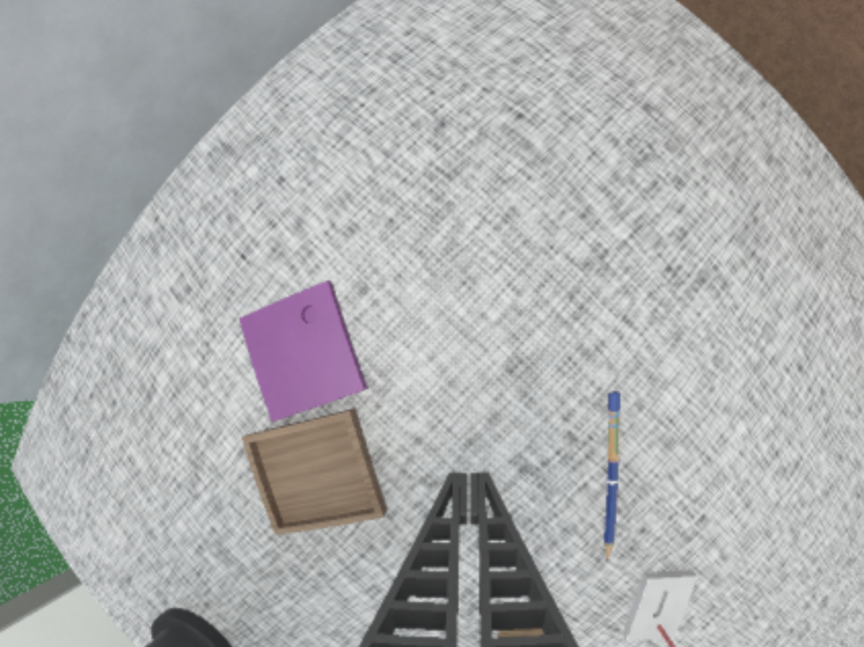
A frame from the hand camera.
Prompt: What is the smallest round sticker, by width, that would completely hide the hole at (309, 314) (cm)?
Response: 1.2

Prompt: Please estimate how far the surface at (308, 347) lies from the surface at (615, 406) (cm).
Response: 20.1

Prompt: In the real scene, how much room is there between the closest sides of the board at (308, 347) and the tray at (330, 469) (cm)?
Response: 0.5

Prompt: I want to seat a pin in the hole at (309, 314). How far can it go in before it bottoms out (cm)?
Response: 0.4

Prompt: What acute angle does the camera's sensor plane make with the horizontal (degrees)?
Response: 6

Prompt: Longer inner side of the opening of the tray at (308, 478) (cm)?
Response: 7.3

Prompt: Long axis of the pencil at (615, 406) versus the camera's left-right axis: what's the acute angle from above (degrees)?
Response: 89

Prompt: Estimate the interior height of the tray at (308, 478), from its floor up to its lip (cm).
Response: 1.0

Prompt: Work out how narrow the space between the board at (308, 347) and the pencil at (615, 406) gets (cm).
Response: 15.6

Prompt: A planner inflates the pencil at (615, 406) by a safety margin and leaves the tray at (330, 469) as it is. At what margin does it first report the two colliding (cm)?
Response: 14.7

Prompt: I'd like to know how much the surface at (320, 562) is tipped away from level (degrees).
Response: 0

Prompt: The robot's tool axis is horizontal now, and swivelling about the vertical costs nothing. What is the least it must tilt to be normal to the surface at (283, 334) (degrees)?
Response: 90

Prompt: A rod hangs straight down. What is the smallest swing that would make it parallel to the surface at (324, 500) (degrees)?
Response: 90

